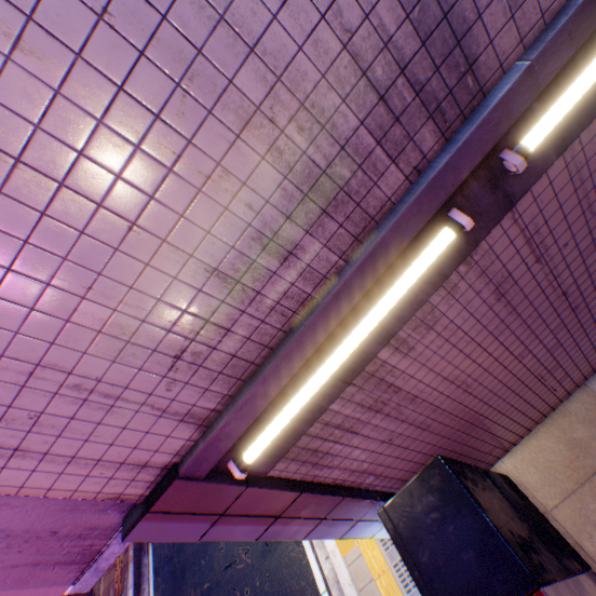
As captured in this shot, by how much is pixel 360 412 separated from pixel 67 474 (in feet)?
6.62

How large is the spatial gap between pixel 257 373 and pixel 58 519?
1613 mm

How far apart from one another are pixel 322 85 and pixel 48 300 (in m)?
1.49

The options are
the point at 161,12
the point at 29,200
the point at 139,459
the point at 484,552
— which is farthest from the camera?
the point at 484,552

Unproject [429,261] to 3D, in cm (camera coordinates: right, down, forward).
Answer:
(81, -22, 210)

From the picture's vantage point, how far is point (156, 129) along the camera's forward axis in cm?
131

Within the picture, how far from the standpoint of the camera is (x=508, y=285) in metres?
2.70

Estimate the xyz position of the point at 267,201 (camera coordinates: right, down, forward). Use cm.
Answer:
(-14, -46, 162)

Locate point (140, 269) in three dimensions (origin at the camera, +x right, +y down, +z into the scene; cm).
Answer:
(-71, -13, 158)

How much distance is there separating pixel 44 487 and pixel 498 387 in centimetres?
387

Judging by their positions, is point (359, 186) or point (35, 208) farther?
point (359, 186)

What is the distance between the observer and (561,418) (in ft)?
14.6

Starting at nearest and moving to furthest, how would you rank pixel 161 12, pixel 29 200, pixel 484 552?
1. pixel 161 12
2. pixel 29 200
3. pixel 484 552

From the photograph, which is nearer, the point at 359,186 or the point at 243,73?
the point at 243,73

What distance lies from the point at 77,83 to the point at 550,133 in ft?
7.95

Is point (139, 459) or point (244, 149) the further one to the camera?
point (139, 459)

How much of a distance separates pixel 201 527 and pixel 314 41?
3.15 m

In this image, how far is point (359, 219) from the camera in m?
1.86

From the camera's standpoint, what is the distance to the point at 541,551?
3.13 m

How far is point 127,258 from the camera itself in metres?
1.53

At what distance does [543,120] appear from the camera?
6.21ft

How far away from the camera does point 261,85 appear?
4.47 ft

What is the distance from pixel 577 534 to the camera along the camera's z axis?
13.0ft
